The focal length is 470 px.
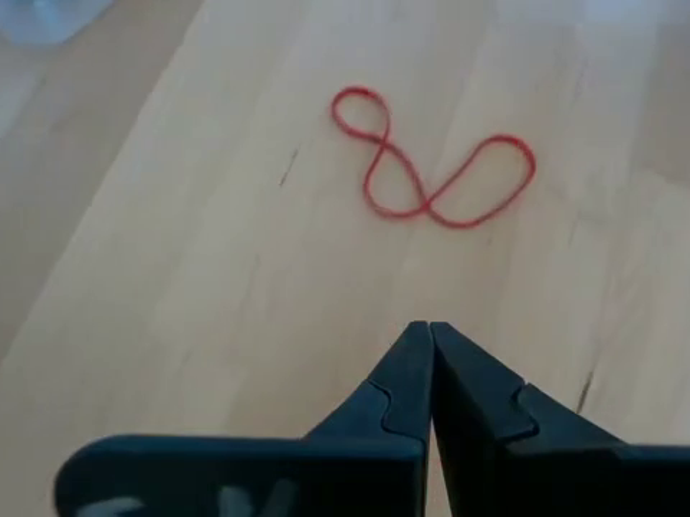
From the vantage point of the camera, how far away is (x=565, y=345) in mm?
208

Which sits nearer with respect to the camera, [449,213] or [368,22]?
[449,213]

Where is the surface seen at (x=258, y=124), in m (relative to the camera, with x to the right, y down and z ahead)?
(-0.041, -0.064, 0.225)

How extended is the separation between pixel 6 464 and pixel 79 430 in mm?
28

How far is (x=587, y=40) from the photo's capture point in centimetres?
25.0

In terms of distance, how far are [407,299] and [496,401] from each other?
142 mm

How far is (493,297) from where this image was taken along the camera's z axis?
0.211m

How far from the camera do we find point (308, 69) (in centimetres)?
23.4

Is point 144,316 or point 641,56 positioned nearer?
point 144,316

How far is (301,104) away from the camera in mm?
229

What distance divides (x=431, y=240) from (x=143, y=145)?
0.140m

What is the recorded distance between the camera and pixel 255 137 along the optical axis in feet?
0.734

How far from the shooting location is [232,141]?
0.222 m

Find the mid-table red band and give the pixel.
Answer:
[426, 210]

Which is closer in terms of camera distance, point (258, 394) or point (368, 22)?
point (258, 394)

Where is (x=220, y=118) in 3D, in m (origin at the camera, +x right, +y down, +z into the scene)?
(-0.059, -0.066, 0.225)

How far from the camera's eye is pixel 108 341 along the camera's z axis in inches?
7.77

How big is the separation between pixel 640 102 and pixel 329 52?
0.169 meters
